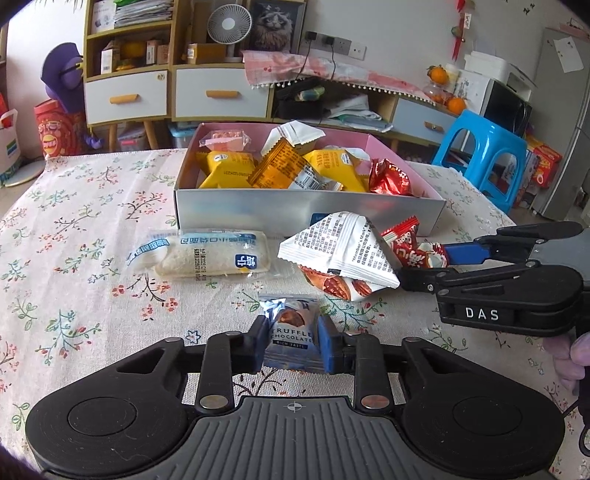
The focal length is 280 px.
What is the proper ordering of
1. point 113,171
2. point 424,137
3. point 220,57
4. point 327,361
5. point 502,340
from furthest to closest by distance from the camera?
1. point 424,137
2. point 220,57
3. point 113,171
4. point 502,340
5. point 327,361

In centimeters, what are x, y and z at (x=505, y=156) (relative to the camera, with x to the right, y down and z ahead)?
(130.2, -61.4, 126.5)

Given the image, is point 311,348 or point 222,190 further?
point 222,190

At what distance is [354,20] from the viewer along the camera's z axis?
0.950 meters

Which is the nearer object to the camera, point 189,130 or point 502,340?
point 502,340

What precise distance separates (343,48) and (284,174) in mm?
1270

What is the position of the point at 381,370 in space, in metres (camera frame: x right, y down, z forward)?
(0.026, 0.034, 0.074)

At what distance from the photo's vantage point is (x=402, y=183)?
0.247 metres

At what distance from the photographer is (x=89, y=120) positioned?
781 millimetres

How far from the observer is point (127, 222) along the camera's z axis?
227mm

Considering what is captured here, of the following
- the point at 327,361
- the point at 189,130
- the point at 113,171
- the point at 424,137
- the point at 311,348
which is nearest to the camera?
the point at 327,361

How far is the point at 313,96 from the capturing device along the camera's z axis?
36.81 inches

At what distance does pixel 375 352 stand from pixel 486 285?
0.087 meters

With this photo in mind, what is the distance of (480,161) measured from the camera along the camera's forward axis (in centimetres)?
86.4

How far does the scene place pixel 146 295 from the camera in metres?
0.173

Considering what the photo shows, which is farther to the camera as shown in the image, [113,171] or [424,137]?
[424,137]

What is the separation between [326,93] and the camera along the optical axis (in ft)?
3.287

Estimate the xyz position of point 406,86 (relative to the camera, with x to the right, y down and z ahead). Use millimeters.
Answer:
(500, -760, 1006)

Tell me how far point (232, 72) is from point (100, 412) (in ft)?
3.546

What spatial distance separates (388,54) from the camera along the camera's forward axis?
1083 mm

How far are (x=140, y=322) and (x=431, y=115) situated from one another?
1377 millimetres

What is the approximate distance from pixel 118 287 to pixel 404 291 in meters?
0.220

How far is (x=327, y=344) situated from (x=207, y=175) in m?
0.240
